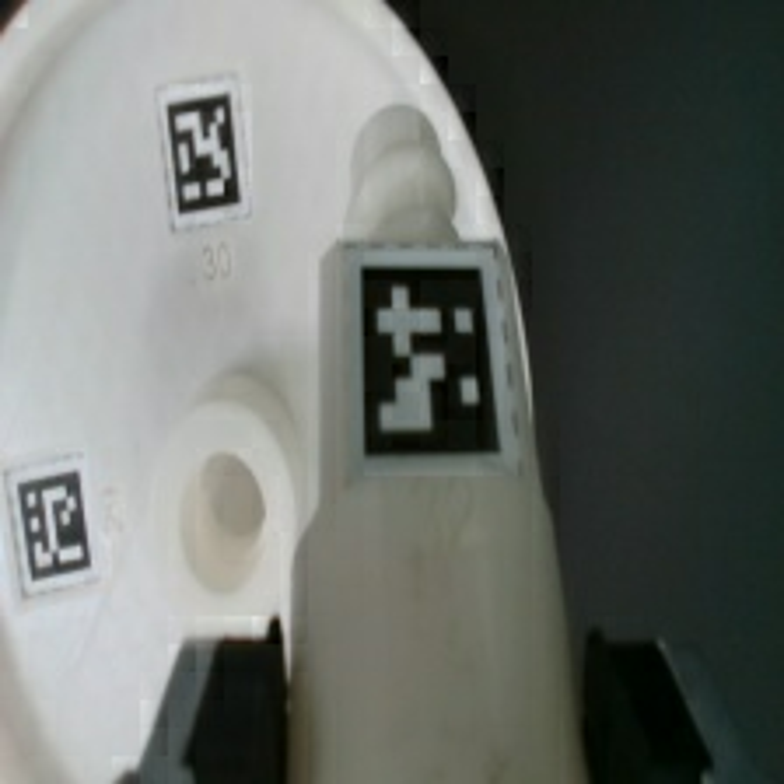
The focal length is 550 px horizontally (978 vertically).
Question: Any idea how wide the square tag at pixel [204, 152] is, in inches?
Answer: 1.0 inches

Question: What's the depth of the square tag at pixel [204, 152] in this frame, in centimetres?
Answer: 18.2 centimetres

